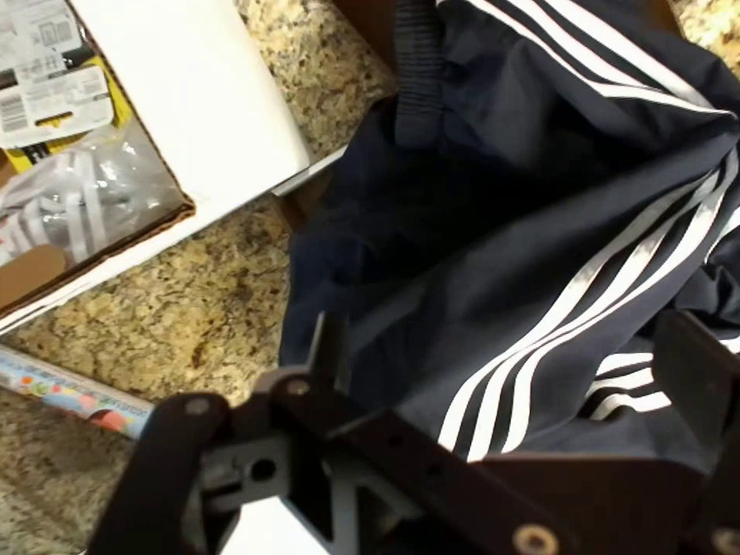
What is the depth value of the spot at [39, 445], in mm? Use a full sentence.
Along the camera's viewing axis, the spot at [39, 445] is 557 millimetres out.
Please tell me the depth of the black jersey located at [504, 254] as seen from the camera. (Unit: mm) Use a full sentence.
In camera coordinates, the black jersey located at [504, 254] has a depth of 325 millimetres.
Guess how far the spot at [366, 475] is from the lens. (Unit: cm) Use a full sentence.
From the viewpoint of this photo, the spot at [366, 475] is 8.8 centimetres away.
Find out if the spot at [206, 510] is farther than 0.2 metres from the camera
No
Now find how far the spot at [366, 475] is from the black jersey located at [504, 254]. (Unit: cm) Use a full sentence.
Measured in 3D, the distance from the black jersey located at [504, 254] to the spot at [366, 475] is 25.4 centimetres.
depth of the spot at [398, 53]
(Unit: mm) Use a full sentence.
The z-distance from the camera to the spot at [398, 53] is 364 millimetres.
